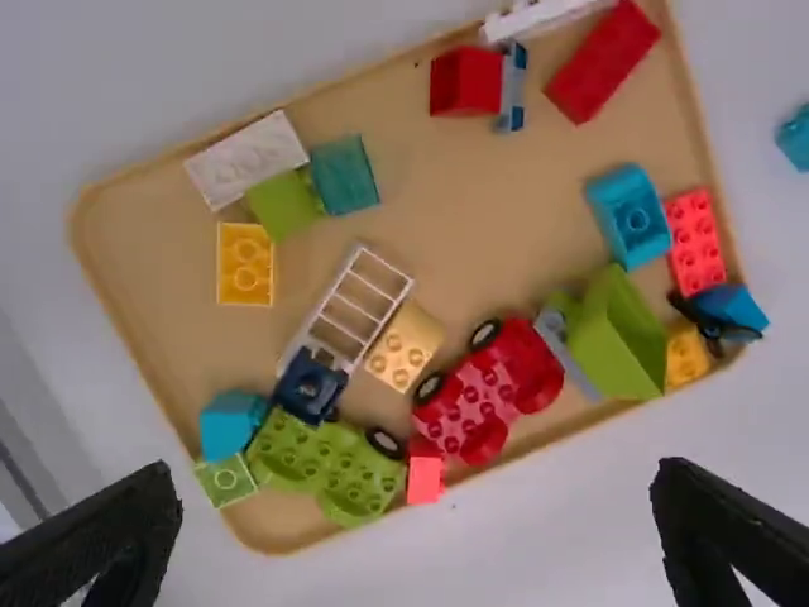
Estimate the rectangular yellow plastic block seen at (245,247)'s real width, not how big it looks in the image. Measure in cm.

roughly 3.2 cm

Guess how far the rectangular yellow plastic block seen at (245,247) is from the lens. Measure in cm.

roughly 29.1 cm

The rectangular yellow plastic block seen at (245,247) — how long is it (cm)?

roughly 4.7 cm

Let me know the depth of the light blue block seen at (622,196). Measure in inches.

roughly 11.9 in

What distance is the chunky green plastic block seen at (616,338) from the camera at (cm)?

roughly 27.1 cm

